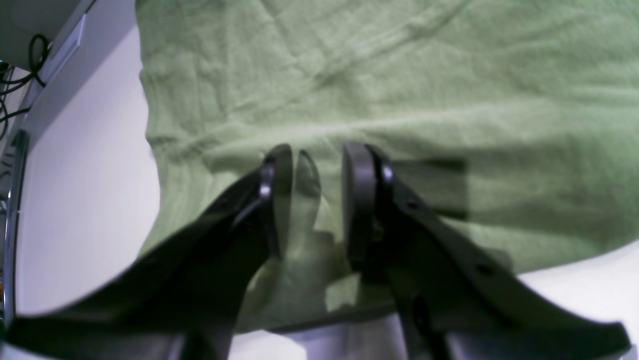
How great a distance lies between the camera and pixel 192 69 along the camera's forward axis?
217 millimetres

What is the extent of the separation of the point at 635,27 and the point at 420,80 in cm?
7.1

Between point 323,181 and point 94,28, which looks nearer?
point 323,181

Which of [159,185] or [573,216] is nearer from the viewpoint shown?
[573,216]

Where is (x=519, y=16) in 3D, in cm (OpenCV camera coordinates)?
(7.5, -6.4, 10.3)

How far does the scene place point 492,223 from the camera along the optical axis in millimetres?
101

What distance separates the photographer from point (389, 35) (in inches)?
5.12

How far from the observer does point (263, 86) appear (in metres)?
0.167

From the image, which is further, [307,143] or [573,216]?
[307,143]

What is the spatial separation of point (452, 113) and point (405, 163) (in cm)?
2.8

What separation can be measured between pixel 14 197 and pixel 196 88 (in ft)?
1.380

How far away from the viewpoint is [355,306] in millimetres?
108

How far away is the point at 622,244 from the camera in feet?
0.272

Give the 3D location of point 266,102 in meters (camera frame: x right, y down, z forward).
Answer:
(-0.035, -0.048, 0.164)

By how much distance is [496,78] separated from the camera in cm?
10.9

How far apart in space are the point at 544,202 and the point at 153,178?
0.792ft

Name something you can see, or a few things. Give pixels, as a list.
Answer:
- black cable (35, 54)

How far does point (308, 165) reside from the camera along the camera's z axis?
0.425 feet
